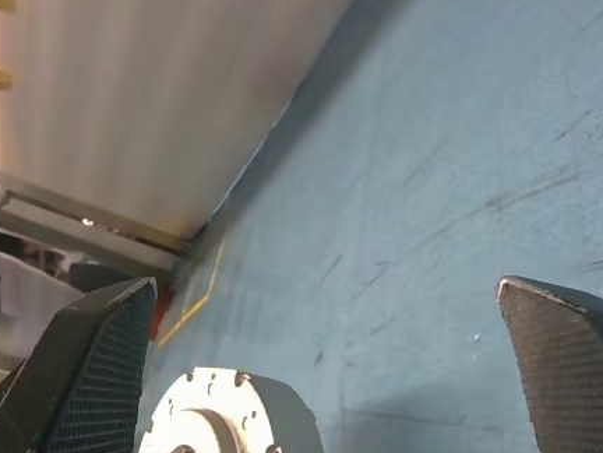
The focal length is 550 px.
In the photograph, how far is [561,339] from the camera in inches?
3.36

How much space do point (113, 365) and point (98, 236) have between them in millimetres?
1106

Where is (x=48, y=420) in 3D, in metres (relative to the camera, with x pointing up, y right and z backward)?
(-0.022, -0.029, -0.060)

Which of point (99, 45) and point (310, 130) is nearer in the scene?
point (310, 130)

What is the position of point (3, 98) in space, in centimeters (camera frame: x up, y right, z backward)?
(19.7, -45.9, -82.0)

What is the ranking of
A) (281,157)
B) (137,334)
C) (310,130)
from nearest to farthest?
(137,334), (310,130), (281,157)

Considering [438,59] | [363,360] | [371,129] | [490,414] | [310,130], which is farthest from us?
[310,130]

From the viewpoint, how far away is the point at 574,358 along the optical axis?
0.083 m

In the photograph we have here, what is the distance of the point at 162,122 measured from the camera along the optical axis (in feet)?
2.721

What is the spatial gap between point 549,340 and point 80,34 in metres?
0.775

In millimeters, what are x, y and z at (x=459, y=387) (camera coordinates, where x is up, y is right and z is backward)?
(-63, 61, -216)

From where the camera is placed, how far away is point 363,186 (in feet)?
1.290

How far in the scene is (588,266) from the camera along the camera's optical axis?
0.600 feet

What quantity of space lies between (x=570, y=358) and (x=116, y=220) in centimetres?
106.0

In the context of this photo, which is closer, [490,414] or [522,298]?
[522,298]

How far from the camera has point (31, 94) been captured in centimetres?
80.9

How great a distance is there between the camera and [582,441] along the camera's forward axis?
81 mm

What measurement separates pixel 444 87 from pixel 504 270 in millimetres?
150

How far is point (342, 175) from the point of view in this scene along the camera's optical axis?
444mm

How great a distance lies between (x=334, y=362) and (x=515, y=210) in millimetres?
148

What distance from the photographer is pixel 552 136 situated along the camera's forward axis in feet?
0.737

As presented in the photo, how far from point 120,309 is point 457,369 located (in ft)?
0.565
